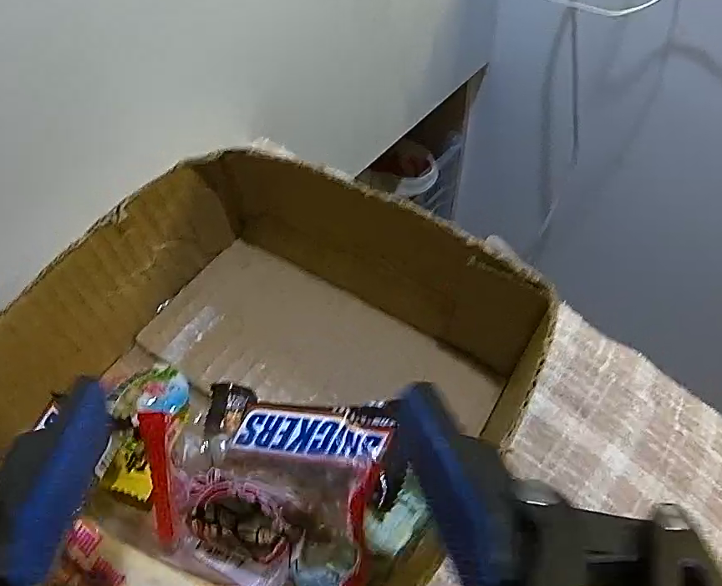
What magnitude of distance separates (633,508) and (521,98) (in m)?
0.561

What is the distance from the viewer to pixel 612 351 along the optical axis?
225 mm

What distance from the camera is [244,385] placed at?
0.693 feet

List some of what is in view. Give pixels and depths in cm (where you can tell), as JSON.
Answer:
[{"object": "checked cloth", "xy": [663, 479], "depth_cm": 18.7}, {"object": "clear red-ended bag", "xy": [254, 517]}]

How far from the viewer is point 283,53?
1.052 feet

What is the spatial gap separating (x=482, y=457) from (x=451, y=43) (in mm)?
513

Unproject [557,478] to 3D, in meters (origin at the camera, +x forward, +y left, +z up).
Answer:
(0.191, -0.083, -0.075)

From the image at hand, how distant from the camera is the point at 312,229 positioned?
22.8cm

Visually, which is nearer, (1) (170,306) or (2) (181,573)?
(2) (181,573)

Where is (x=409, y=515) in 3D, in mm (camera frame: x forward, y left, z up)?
(179, -21, -82)

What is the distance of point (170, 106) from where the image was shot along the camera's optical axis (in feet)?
0.883

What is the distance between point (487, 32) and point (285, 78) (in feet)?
1.146

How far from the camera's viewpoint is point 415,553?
0.519 ft

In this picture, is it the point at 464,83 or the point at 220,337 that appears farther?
the point at 464,83

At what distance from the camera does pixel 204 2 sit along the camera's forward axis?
0.808 ft

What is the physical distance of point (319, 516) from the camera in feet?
0.492

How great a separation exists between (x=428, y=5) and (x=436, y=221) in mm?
349

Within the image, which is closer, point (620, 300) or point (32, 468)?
point (32, 468)
